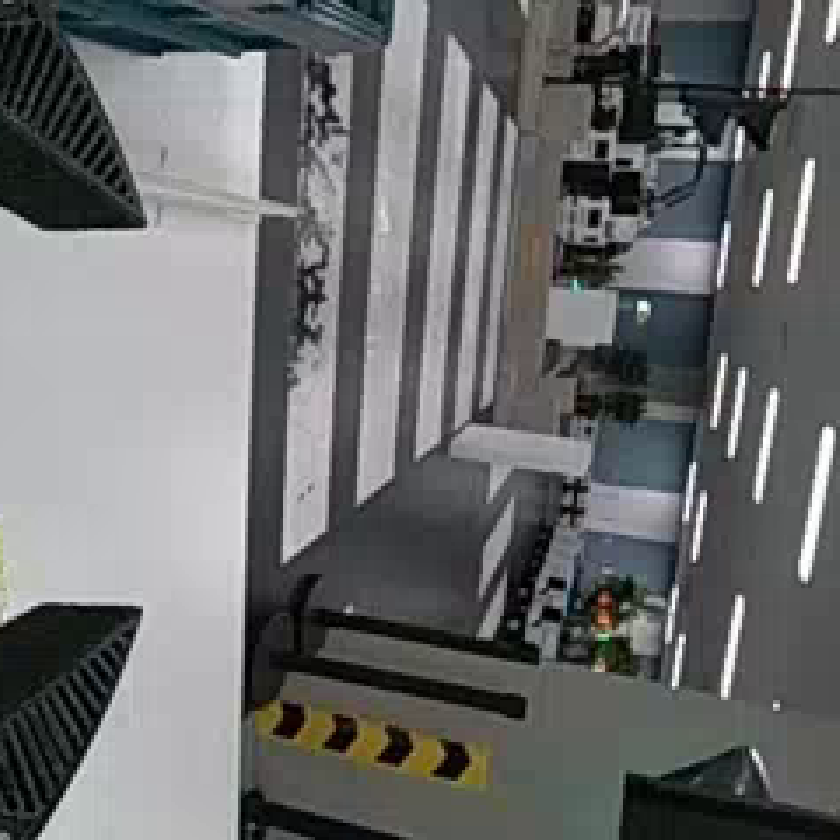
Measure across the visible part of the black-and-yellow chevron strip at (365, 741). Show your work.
Actual size ~ 78.6 cm
Endpoints: (257, 715), (488, 771)
Size in the image = sqrt((488 - 257)**2 + (771 - 715)**2) = 238 px
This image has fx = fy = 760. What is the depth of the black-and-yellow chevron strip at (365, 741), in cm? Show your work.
Distance = focal length * actual size / size in the image = 760 * 78.6 / 238 = 251.0 cm
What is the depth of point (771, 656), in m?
6.73
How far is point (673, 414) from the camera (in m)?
13.91
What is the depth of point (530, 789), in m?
2.34
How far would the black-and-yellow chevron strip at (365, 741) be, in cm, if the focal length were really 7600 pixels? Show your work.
Distance = focal length * actual size / size in the image = 7600 * 78.6 / 238 = 2509.9 cm
